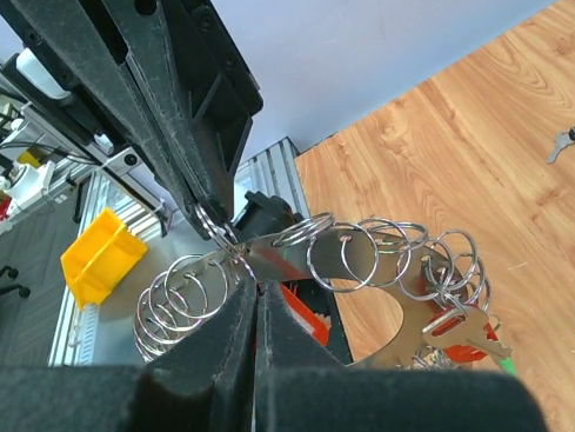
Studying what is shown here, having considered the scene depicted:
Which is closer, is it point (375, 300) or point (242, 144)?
point (242, 144)

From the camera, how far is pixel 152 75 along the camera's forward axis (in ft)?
0.514

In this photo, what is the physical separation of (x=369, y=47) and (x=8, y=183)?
1124mm

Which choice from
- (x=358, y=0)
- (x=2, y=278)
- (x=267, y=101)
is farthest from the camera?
(x=2, y=278)

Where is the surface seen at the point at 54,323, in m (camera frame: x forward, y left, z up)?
(2.573, 1.340, -0.616)

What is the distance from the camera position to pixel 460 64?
29.63 inches

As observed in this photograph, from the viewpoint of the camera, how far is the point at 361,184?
710 millimetres

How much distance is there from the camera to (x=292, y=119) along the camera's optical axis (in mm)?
863

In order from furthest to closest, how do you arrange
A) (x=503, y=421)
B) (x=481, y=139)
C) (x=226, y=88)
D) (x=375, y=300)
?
(x=481, y=139) → (x=375, y=300) → (x=226, y=88) → (x=503, y=421)

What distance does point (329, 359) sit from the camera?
8.2 cm

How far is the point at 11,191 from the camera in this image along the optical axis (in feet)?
4.467

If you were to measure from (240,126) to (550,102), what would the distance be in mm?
563

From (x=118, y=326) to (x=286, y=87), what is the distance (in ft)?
1.722

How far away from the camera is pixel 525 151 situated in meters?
0.587

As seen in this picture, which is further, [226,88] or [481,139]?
[481,139]

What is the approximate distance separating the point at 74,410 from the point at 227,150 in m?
0.165

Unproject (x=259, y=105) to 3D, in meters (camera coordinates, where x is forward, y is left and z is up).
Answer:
(0.208, 0.013, 0.050)

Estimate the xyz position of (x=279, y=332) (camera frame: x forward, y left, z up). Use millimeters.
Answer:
(96, 2, -25)

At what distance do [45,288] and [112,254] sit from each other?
2.404 meters

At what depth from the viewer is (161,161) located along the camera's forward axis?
151 millimetres

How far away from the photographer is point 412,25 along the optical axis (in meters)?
0.773

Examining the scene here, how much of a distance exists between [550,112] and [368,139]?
10.42 inches
